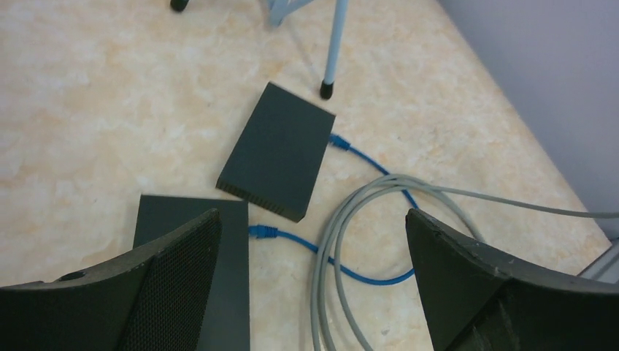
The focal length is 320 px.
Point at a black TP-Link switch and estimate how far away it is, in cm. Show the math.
Pixel: (269, 173)
Edge pixels: (242, 134), (317, 172)
Apparent span = √((317 − 242)² + (172 − 134)²) = 84 px
Real span ≈ 9.7 cm
Distance = focal length × real span / apparent span = 320 × 9.7 / 84 = 37.0 cm
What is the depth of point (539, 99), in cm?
69.8
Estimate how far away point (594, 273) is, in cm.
53.1
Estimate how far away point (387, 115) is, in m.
0.51
